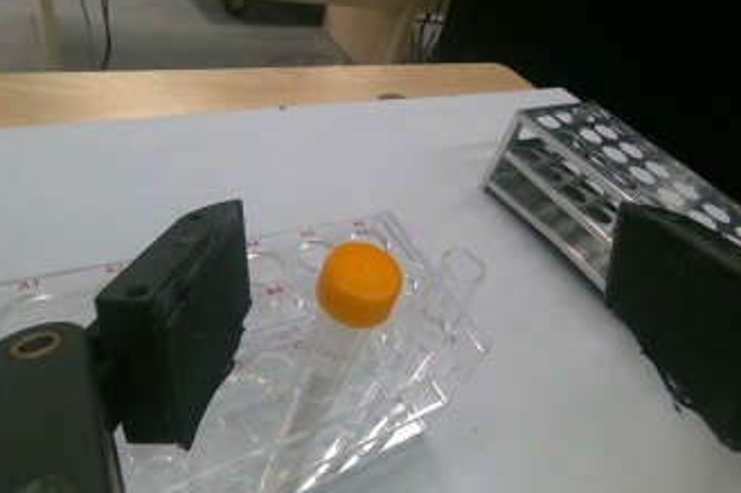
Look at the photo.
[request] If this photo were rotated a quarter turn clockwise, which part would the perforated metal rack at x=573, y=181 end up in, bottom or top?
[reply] bottom
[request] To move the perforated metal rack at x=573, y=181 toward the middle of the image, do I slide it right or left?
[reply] left
